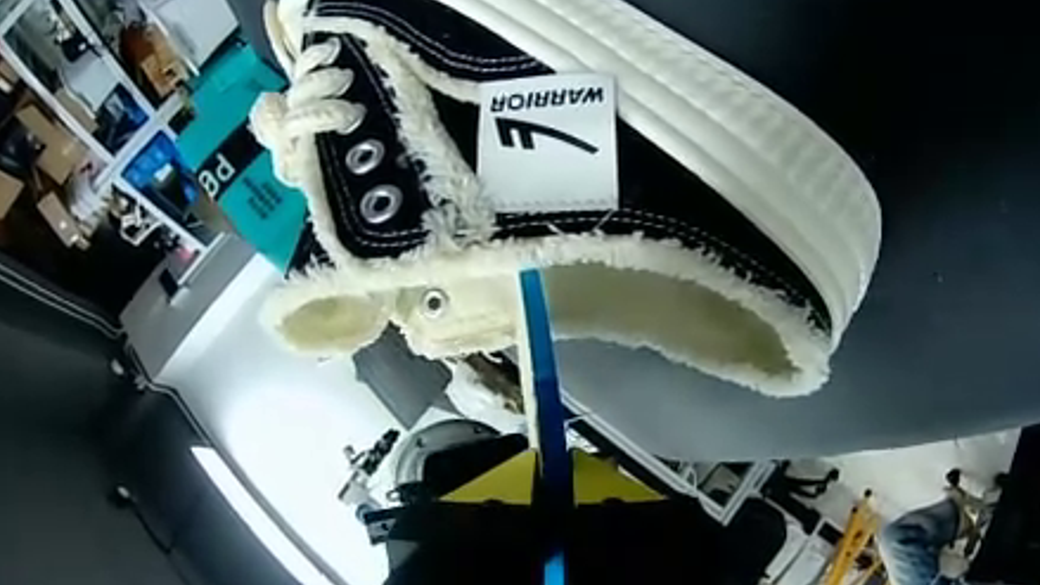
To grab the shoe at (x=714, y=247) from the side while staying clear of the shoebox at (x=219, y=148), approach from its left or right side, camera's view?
right

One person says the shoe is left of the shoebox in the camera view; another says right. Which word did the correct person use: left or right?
right

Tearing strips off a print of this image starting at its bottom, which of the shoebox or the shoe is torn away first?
the shoe

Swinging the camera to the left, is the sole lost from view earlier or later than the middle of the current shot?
earlier

